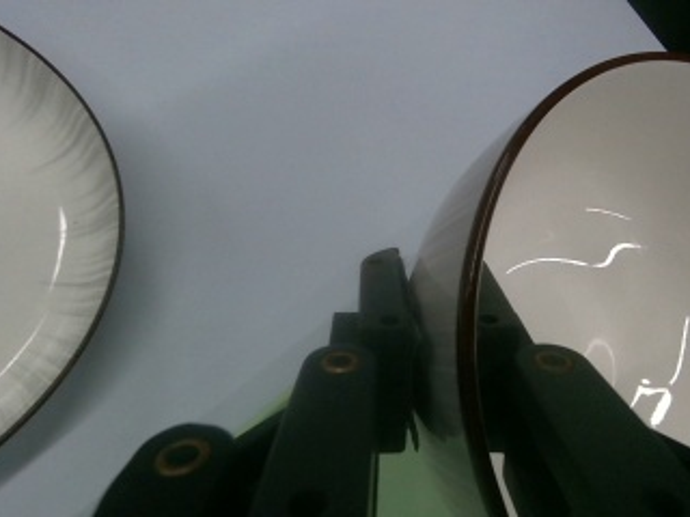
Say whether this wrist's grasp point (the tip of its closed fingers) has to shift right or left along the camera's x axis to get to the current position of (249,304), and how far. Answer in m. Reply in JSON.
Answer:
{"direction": "left", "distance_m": 0.057}

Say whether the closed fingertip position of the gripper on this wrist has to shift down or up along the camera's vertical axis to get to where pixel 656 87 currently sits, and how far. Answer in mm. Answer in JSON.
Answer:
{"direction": "up", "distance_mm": 43}

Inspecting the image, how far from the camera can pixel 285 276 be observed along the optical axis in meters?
0.206

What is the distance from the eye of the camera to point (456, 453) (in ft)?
0.218

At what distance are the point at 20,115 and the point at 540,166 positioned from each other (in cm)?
18.3

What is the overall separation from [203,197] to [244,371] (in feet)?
0.250

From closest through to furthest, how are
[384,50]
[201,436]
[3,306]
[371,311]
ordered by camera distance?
1. [201,436]
2. [371,311]
3. [3,306]
4. [384,50]

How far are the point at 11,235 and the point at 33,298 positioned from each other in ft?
0.080

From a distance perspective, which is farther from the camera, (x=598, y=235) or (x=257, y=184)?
(x=257, y=184)

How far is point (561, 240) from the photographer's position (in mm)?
125

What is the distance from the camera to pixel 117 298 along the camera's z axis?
0.601 ft

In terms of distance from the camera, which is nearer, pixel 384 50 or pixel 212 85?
pixel 212 85

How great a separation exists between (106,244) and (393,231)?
0.407 feet

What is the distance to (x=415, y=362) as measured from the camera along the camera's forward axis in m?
0.079

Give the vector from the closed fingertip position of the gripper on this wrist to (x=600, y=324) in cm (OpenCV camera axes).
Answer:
(5.6, 1.2, 1.8)

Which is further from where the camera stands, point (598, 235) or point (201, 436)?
point (598, 235)

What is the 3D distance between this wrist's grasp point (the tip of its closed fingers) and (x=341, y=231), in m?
0.113

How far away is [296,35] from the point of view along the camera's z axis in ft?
0.801

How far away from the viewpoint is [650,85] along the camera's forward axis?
9.4 cm

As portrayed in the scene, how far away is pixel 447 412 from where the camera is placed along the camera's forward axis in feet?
0.224

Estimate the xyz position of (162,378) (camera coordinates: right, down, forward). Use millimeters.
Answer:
(-68, 45, 180)

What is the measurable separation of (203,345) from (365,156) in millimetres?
119

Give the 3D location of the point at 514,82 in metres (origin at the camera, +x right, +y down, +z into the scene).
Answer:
(0.108, -0.112, 0.289)

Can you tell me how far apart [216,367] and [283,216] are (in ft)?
0.233

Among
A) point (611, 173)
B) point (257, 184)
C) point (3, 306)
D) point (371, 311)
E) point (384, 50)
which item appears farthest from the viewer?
point (384, 50)

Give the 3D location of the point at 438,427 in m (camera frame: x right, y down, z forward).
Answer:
(0.015, 0.026, 0.071)

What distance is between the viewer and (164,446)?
0.193 feet
